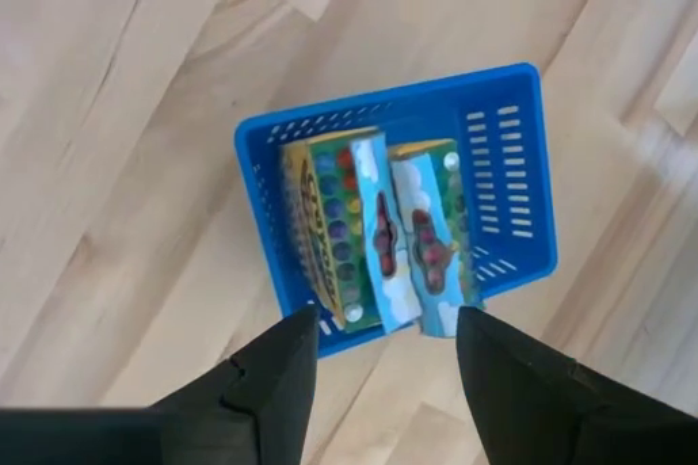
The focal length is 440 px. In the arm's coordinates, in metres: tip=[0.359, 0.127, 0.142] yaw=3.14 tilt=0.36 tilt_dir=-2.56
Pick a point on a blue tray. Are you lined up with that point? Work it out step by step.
Blue tray: at (476, 107)
Spot straight below the gripper: (337, 273)
Error right in the image ~ 0.105 m
Error up in the image ~ 0.074 m
Image right, in the arm's axes = (cos(yaw), sin(yaw)) = (cos(3.14), sin(3.14)) = (-1.000, 0.002)
Image up, in the arm's axes = (-sin(yaw), cos(yaw)) = (-0.002, -1.000)
Move = error right * image right + error up * image up = 0.105 * (-1.000, 0.002) + 0.074 * (-0.002, -1.000) = (-0.105, -0.074) m
Goal = tip + move = (0.359, 0.127) + (-0.105, -0.074) = (0.254, 0.053) m
Distance to move = sqrt((-0.105)**2 + (-0.074)**2) = 0.128 m
Lined up (within 0.02 m)? 0.128 >= 0.02, so no
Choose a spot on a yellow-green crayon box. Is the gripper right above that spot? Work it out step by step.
Yellow-green crayon box: at (323, 197)
Spot straight below the gripper: (337, 273)
Error right in the image ~ -0.005 m
Error up in the image ~ 0.028 m
Image right, in the arm's axes = (cos(yaw), sin(yaw)) = (cos(3.14), sin(3.14)) = (-1.000, 0.002)
Image up, in the arm's axes = (-sin(yaw), cos(yaw)) = (-0.002, -1.000)
Move = error right * image right + error up * image up = -0.005 * (-1.000, 0.002) + 0.028 * (-0.002, -1.000) = (0.005, -0.028) m
Goal = tip + move = (0.359, 0.127) + (0.005, -0.028) = (0.364, 0.099) m
Distance to move = sqrt(0.005**2 + (-0.028)**2) = 0.028 m
Lined up (within 0.02 m)? 0.028 >= 0.02, so no
